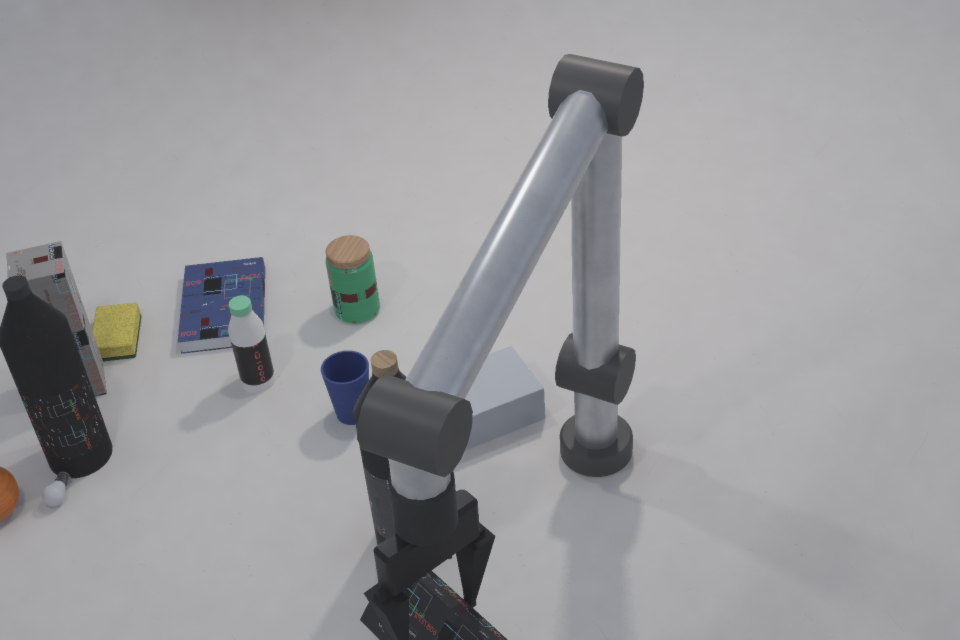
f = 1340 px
the cup at pixel (x=345, y=381) depth (from camera) = 1.9 m
distance between the bottle at pixel (x=52, y=382) and the cup at pixel (x=345, y=381) = 0.4 m
the bottle at pixel (x=52, y=382) distance to camera = 1.7 m
the spot at (x=798, y=269) vs the bulb at pixel (x=56, y=490) nearer = the bulb at pixel (x=56, y=490)
distance from camera to the sponge at pixel (x=117, y=330) = 2.0 m
range to the spot at (x=430, y=363) = 1.2 m
the spot at (x=898, y=443)/the spot at (x=467, y=557) farther from lens = the spot at (x=898, y=443)
the bulb at pixel (x=56, y=490) ↔ the sponge at pixel (x=117, y=330) distance = 0.3 m
